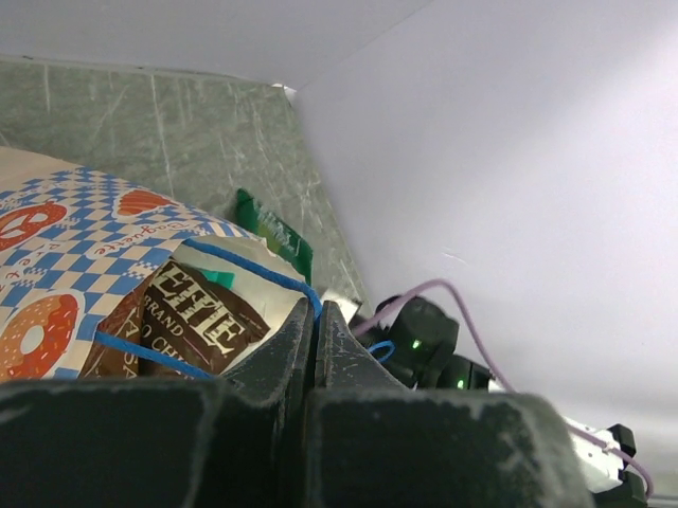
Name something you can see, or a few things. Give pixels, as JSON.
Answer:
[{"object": "brown chocolate bag", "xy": [201, 322]}, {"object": "green snack packet", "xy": [273, 230]}, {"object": "paper bag", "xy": [64, 254]}]

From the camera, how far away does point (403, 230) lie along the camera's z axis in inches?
35.37

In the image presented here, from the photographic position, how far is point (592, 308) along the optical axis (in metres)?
0.756

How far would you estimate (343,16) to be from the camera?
68.9 centimetres

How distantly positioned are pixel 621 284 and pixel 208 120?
769 mm

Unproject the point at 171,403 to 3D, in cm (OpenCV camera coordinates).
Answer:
(-1.4, 1.2, 3.4)

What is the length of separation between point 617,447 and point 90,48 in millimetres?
829

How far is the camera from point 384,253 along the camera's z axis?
3.075 ft

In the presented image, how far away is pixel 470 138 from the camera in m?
0.775

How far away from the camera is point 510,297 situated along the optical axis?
0.826 metres

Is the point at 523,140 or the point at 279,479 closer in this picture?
the point at 279,479

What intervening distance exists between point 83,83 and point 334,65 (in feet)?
1.617

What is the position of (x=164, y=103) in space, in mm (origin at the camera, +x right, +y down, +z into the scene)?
(-265, -236, 631)

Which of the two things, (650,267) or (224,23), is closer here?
(224,23)

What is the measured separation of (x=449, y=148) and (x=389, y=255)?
265mm

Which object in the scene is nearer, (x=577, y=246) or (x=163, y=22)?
(x=163, y=22)

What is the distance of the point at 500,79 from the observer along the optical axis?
72.3 centimetres

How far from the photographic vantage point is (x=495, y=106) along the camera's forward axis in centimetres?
73.9
